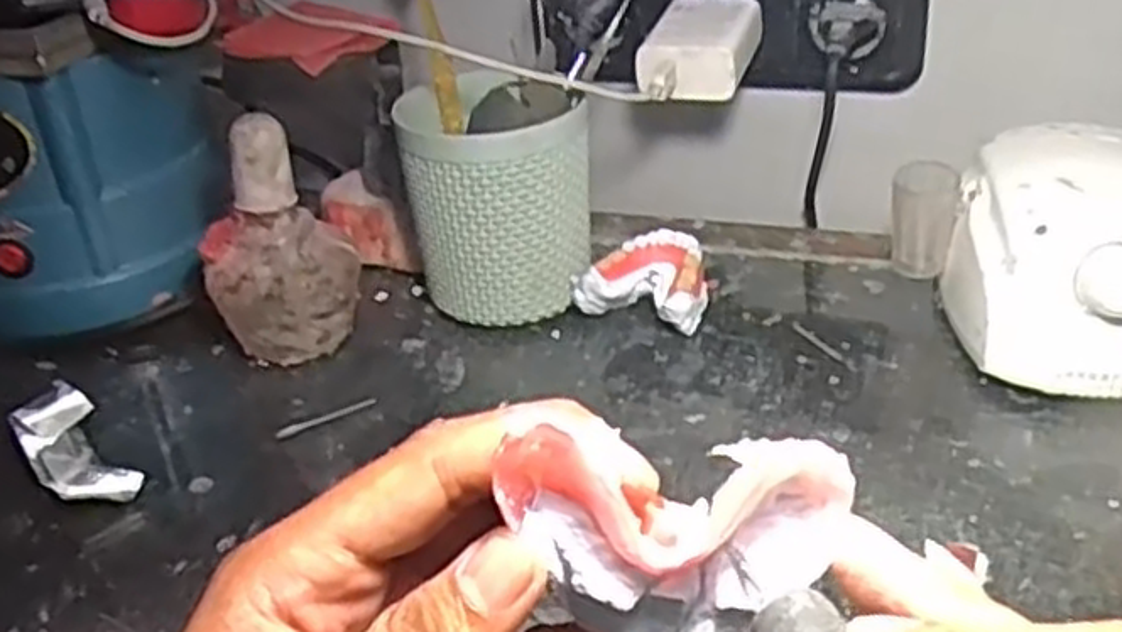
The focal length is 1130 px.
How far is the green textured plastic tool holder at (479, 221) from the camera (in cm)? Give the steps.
Edges: (403, 93), (562, 312)
Physical size ≈ 14.0 cm
Size in pixels = sqrt((562 - 403)^2 + (312 - 93)^2) = 271 px
Depth = focal length * physical size / size in pixels = 1130 * 14.0 / 271 = 58.4 cm
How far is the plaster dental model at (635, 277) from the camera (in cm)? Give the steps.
Edges: (571, 282), (707, 282)
Physical size ≈ 7.0 cm
Size in pixels = 707 - 571 = 136 px
Depth = focal length * physical size / size in pixels = 1130 * 7.0 / 136 = 58.2 cm
